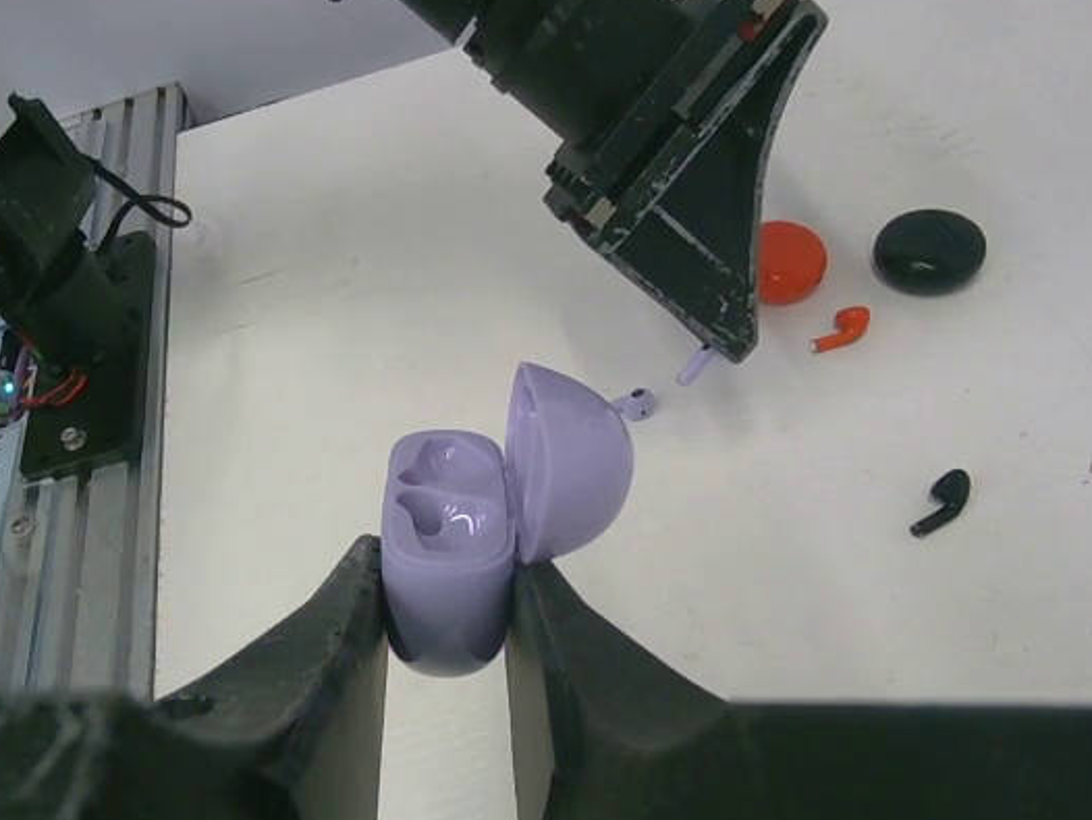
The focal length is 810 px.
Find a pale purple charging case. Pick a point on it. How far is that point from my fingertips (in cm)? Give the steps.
Where the fingertips would meet: at (449, 554), depth ≈ 14.9 cm
Pale purple charging case: at (470, 509), depth ≈ 13.0 cm
Ahead = object depth - fingertip depth = 13.0 - 14.9 = -1.9 cm
Right of the fingertips ≈ 0.3 cm
Down from the fingertips ≈ -0.9 cm
Straight-line distance = sqrt(ahead^2 + right^2 + down^2) = sqrt((-1.9)^2 + 0.3^2 + (-0.9)^2) = 2.1 cm
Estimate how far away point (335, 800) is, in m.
0.075
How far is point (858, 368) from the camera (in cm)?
37.9
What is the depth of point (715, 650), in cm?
31.7
